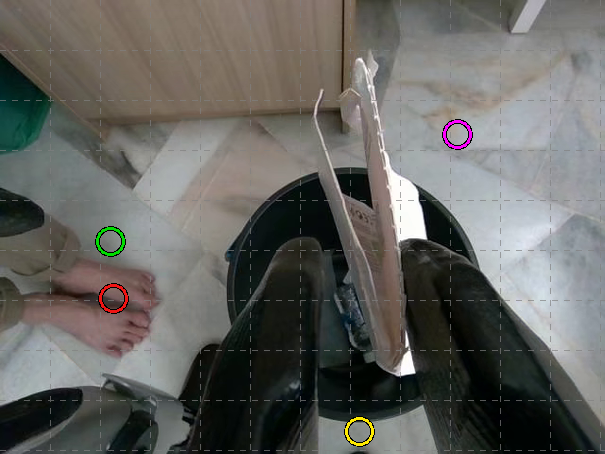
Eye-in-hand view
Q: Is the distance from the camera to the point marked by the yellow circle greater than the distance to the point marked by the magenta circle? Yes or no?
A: No.
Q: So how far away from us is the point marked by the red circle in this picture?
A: 70.1cm.
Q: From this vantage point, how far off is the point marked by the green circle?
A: 79.2cm.
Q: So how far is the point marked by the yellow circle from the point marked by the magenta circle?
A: 60.0cm.
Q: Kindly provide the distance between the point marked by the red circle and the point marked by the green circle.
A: 14.3cm.
